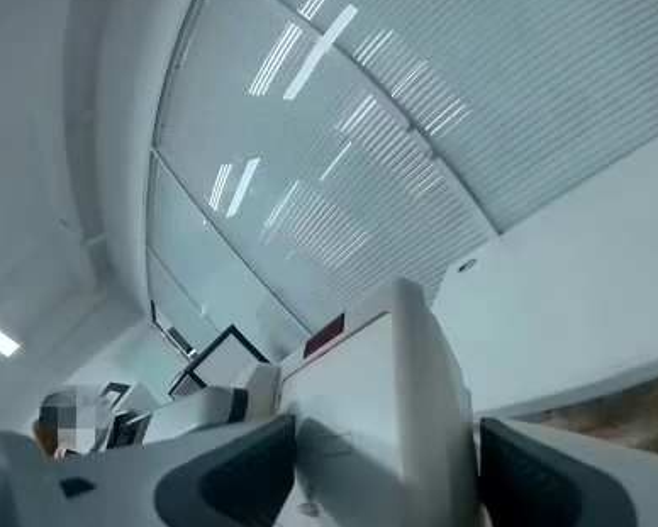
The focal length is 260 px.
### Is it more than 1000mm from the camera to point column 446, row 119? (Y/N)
N.

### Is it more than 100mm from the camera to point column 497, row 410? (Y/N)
Y.

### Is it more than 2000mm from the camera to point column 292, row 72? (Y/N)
N.

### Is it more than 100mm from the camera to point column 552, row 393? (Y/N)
Y.

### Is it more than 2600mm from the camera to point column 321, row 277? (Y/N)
N.

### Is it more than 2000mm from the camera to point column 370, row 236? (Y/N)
N.

